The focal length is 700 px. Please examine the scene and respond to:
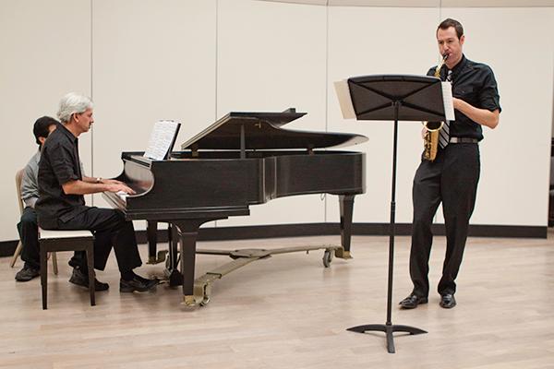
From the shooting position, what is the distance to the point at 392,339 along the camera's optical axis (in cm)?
359

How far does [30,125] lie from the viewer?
5984mm

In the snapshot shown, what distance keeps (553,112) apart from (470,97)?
4684 millimetres

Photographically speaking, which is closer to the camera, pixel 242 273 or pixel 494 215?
pixel 242 273

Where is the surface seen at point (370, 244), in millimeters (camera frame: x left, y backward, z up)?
(-891, -6695, -566)

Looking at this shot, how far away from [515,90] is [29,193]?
4.70m

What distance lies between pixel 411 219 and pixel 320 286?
2521mm

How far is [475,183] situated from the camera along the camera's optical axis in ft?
13.8

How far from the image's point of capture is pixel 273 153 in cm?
553

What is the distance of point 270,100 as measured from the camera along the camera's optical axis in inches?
272

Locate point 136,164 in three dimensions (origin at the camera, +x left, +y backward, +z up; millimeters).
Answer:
(937, -4684, 132)

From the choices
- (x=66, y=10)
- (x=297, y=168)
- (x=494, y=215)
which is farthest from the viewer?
(x=494, y=215)

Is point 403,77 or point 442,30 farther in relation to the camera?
point 442,30

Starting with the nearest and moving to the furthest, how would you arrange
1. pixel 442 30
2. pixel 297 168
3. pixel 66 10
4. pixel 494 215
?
pixel 442 30 < pixel 297 168 < pixel 66 10 < pixel 494 215

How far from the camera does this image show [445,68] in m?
4.20

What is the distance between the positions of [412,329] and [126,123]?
365 cm

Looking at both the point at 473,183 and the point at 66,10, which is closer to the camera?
the point at 473,183

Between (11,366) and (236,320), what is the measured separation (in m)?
1.28

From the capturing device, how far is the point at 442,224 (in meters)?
7.23

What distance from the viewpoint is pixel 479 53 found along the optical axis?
276 inches

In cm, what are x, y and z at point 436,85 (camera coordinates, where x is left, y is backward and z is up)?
(-76, -336, 47)

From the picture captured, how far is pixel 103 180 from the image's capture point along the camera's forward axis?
14.8 ft

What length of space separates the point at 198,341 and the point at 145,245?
9.79ft
